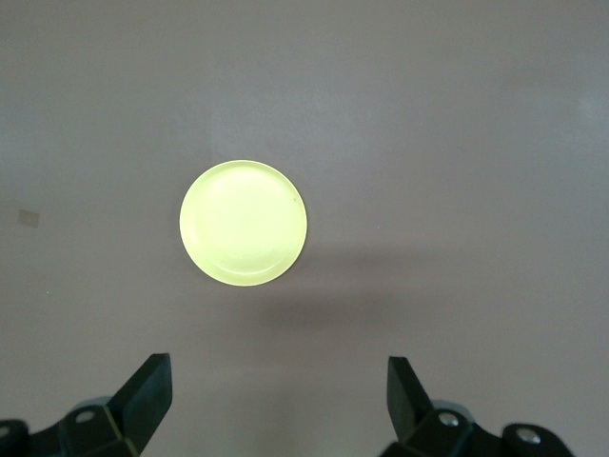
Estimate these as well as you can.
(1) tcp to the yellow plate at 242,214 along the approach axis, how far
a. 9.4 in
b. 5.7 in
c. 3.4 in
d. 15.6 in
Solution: d
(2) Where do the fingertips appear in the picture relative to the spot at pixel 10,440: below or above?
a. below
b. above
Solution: b
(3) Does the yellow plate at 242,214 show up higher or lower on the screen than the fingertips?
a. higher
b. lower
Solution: a
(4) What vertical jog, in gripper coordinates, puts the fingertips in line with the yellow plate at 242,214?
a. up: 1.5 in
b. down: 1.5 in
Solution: a
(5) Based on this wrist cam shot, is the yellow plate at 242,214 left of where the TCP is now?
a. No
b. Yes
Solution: b
